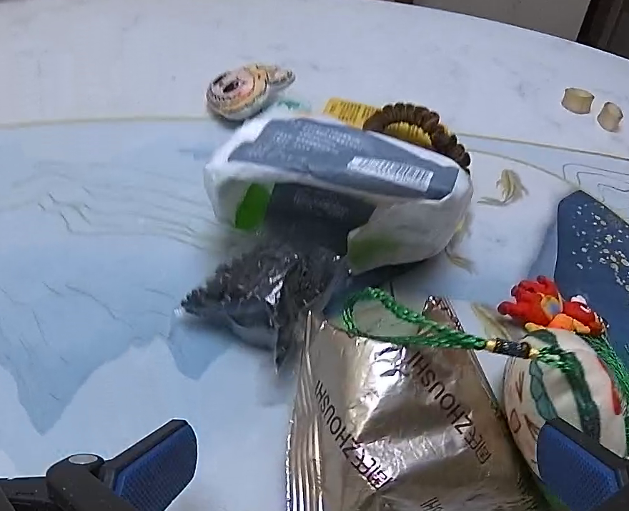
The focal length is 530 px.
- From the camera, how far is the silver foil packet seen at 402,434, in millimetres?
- Somewhere near 160 mm.
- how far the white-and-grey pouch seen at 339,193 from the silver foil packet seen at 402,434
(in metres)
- Around 0.10 m.
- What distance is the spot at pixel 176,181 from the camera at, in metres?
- 0.30 m, roughly.
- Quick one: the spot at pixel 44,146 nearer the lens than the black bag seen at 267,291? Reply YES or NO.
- NO
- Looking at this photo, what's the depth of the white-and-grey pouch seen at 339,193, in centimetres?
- It's roughly 21 cm from the lens.
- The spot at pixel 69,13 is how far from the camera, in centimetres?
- It's about 50 cm away.
